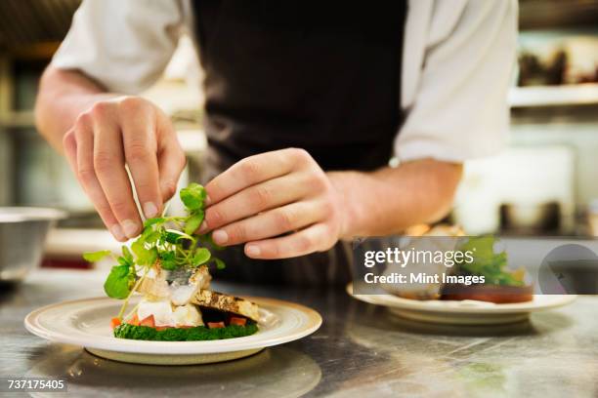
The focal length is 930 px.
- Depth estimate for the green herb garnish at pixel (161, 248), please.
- Approx. 87 cm
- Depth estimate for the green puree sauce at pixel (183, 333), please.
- Approx. 81 cm
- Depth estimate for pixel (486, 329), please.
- Approx. 97 cm
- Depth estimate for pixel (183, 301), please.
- Approx. 84 cm
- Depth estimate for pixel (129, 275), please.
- Approx. 86 cm
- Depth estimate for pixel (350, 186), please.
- Approx. 109 cm
